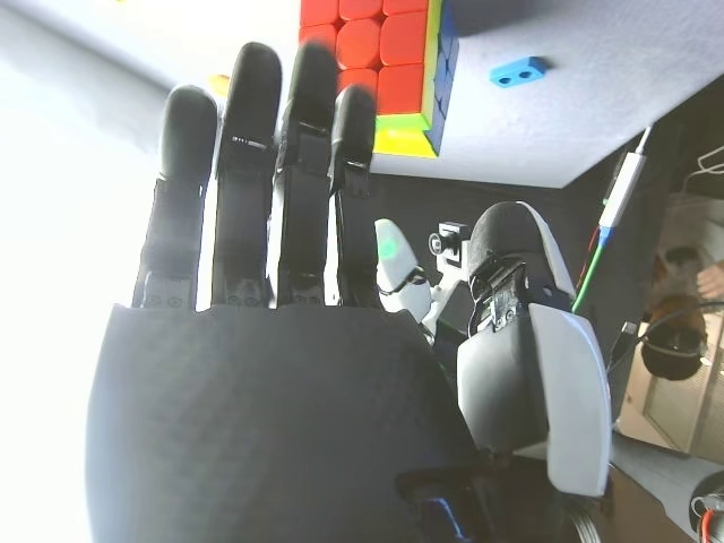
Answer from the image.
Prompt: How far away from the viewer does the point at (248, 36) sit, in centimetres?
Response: 35.6 centimeters

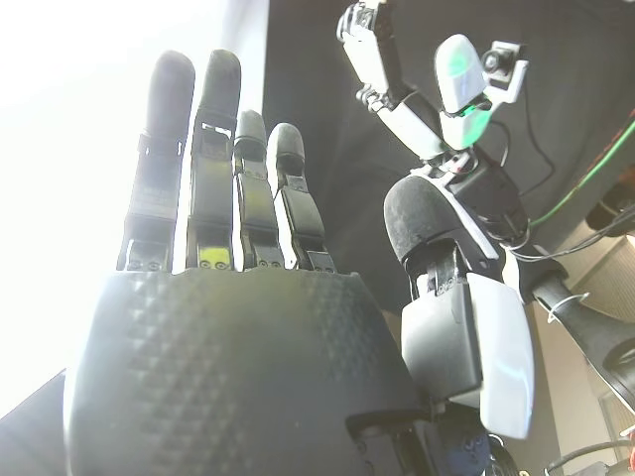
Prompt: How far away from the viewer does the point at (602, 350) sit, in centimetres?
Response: 45.2 centimeters

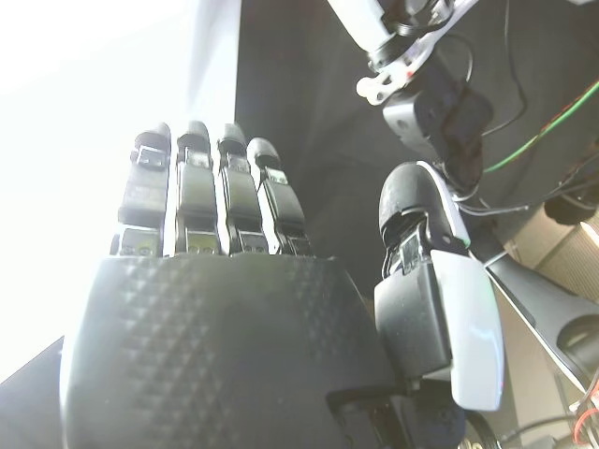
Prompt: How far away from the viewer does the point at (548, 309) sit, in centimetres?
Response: 48.0 centimeters

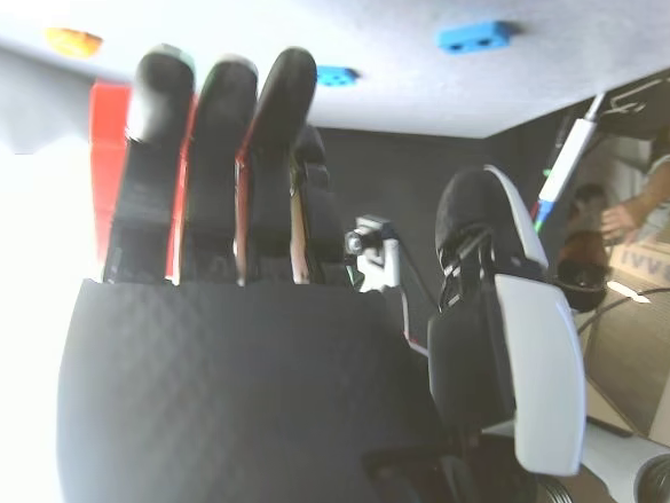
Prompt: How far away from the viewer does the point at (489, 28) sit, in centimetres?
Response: 27.7 centimeters

